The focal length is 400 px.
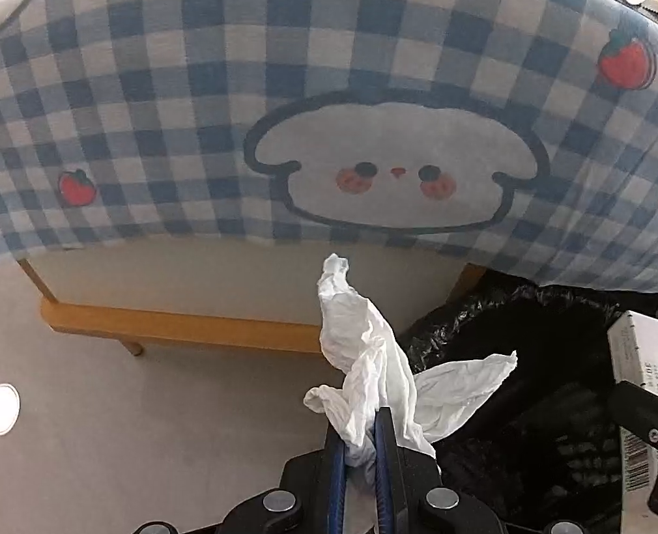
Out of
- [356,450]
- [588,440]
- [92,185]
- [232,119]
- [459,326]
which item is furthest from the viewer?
[588,440]

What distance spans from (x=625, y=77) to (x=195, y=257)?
27.4 cm

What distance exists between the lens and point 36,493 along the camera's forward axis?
367 millimetres

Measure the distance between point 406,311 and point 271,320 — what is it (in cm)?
11.5

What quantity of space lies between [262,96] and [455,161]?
0.081 m

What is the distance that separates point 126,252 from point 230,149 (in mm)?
162

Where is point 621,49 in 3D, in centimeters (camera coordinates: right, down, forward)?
(10.2, -8.6, 10.1)

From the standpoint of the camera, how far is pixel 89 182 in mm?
171

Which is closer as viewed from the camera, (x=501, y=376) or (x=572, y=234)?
(x=501, y=376)

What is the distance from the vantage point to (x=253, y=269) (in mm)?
285

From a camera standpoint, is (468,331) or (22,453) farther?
(22,453)

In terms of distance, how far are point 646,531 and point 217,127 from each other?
23.8 cm

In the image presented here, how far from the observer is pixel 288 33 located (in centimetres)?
12.1

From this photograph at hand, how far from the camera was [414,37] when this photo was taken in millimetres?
118

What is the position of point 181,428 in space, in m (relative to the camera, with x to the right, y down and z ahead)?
(-0.186, 0.191, 0.442)

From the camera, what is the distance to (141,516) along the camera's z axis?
0.372 m

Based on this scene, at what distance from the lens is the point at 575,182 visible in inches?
6.08

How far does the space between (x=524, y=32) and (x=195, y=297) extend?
29.5 cm

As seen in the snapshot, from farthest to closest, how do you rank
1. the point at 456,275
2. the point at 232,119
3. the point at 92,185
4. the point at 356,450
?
the point at 456,275, the point at 92,185, the point at 232,119, the point at 356,450

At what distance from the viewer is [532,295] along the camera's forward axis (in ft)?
0.844

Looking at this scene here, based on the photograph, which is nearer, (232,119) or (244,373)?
(232,119)

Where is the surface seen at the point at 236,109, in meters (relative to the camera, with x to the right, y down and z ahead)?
(-0.036, -0.062, 0.146)

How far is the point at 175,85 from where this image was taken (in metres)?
0.136
